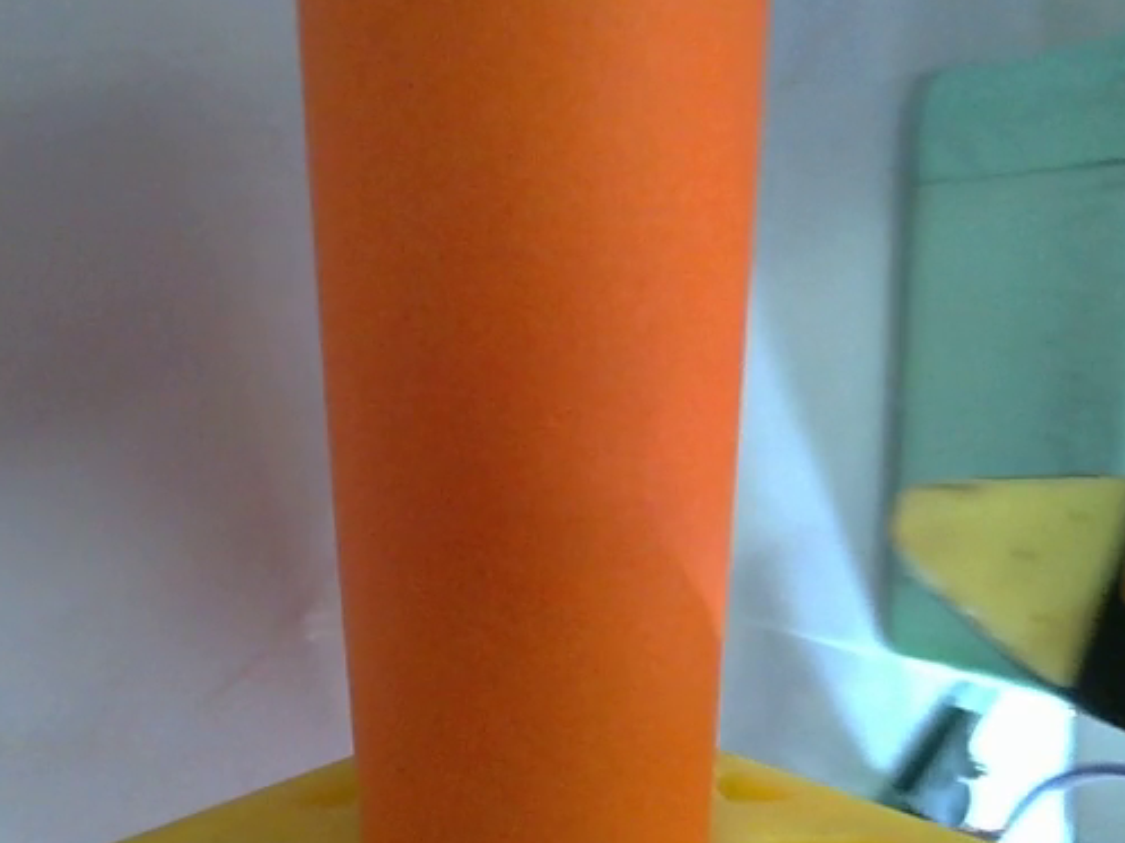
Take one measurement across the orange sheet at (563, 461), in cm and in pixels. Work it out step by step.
Physical span: about 2.3 cm
Edge pixels: (333, 461), (733, 461)
Apparent span = 733 - 333 = 400 px
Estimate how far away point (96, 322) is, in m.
0.139
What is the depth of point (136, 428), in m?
0.146
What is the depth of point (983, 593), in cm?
22.9
